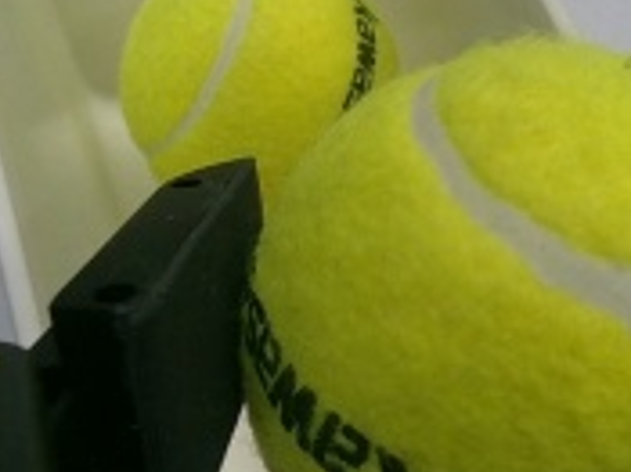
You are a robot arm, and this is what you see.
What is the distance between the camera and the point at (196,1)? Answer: The depth is 17.3 cm.
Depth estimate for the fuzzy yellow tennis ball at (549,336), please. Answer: Close to 6.6 cm.
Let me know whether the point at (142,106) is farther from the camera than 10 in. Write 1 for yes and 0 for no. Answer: 0
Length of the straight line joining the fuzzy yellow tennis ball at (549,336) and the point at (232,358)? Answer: Just about 4.6 cm.
